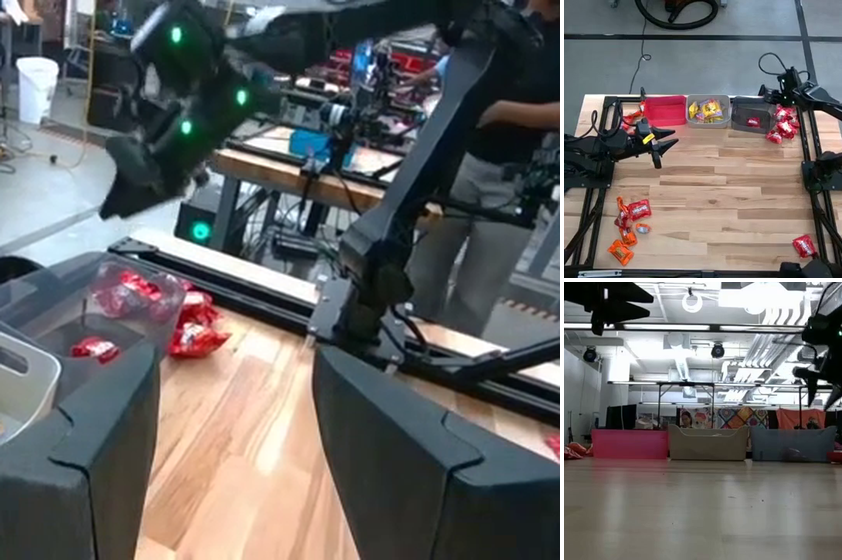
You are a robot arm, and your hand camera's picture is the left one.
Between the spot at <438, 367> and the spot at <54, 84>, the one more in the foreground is the spot at <438, 367>.
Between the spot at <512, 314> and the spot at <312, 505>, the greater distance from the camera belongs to the spot at <512, 314>.
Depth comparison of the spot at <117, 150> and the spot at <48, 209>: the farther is the spot at <48, 209>.
